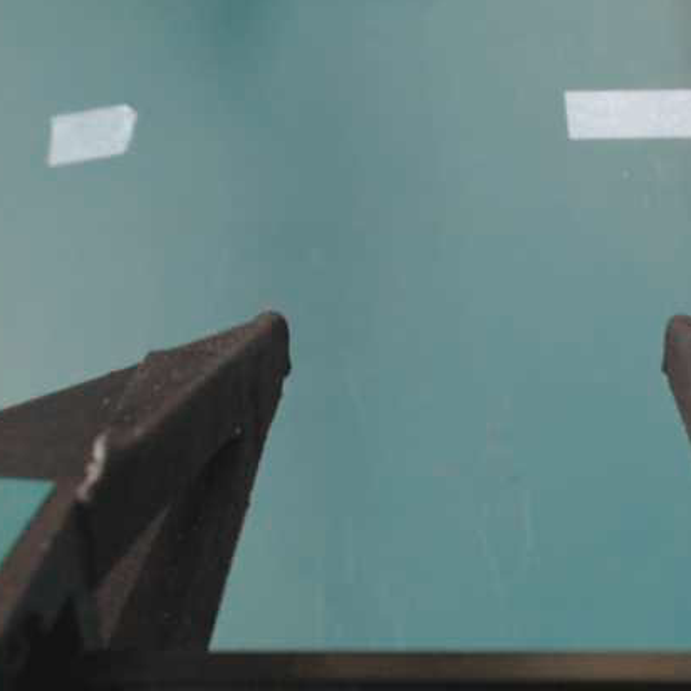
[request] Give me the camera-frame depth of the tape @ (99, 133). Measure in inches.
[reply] Approximately 13.8 inches
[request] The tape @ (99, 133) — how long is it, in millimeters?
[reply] Approximately 27 millimeters
